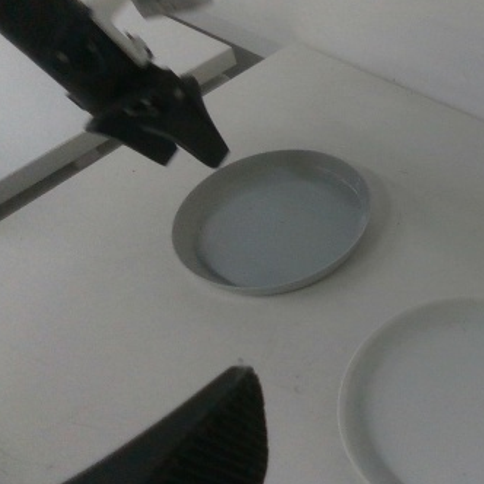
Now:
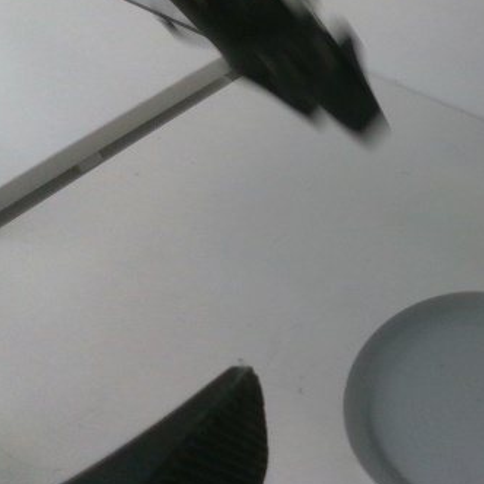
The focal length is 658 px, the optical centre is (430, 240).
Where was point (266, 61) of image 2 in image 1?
moved
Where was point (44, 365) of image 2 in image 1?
[40, 362]
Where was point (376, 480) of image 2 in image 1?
[372, 480]
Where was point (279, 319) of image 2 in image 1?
[275, 319]
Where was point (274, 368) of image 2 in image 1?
[270, 367]
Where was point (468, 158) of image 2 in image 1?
[466, 159]
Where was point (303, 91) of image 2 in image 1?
moved
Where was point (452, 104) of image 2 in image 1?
[450, 105]
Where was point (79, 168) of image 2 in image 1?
[76, 164]
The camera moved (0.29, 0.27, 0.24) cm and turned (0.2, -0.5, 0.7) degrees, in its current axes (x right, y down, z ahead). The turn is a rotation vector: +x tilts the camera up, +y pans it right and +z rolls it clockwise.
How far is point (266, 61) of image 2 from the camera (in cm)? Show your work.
Same point in image 1: it moved, so can't triangulate
Estimated depth ~ 37.7 cm
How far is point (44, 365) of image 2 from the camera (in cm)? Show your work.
Same point in image 1: (40, 362)
Lens distortion: small
Corrected for the turn = (40, 362) rotated by (-0.2, 0.5, -0.7) degrees = (49, 368)
Shift in x = 49 - 44 = 5 px, too small to triangulate
Estimated depth ~ 54.7 cm
